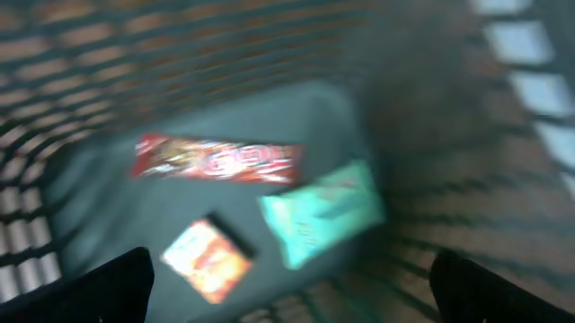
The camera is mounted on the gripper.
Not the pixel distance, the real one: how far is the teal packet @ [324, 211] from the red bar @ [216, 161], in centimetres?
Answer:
14 cm
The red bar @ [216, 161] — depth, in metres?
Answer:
0.35 m
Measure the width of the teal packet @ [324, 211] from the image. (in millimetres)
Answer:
79 mm
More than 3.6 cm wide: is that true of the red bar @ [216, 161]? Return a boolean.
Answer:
true
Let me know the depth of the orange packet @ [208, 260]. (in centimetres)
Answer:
32 cm
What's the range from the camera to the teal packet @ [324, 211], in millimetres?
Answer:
356 mm
